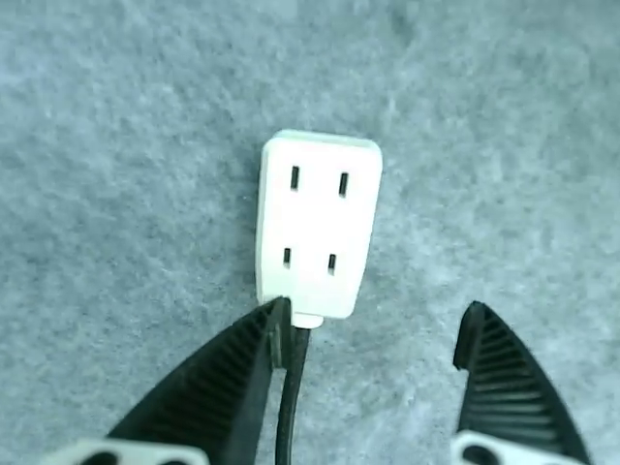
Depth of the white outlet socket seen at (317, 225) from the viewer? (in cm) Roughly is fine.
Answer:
11
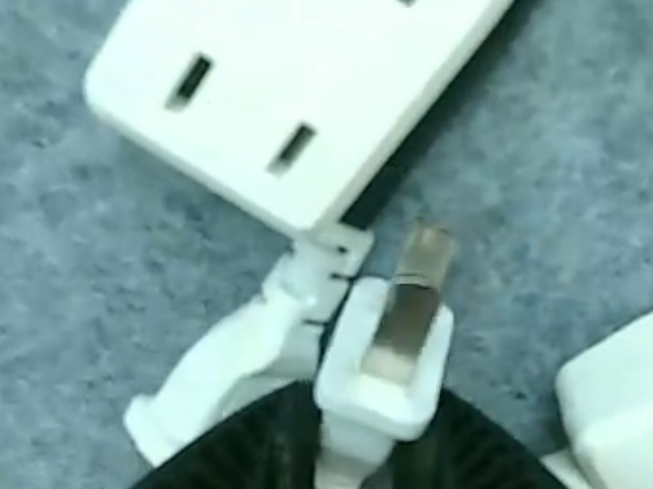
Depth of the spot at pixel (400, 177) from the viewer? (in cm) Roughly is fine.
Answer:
11
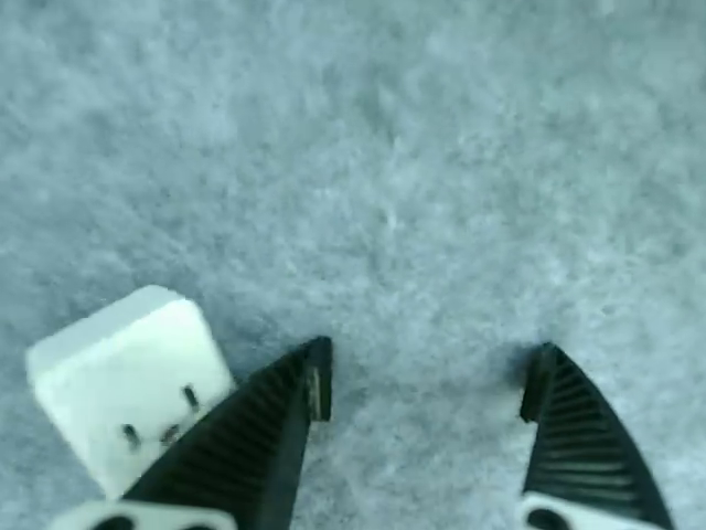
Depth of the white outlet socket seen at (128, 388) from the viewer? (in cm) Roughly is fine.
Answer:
10
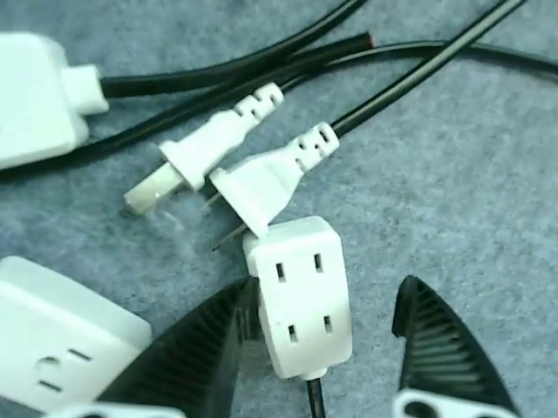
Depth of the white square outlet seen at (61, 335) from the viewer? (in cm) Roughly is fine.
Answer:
10
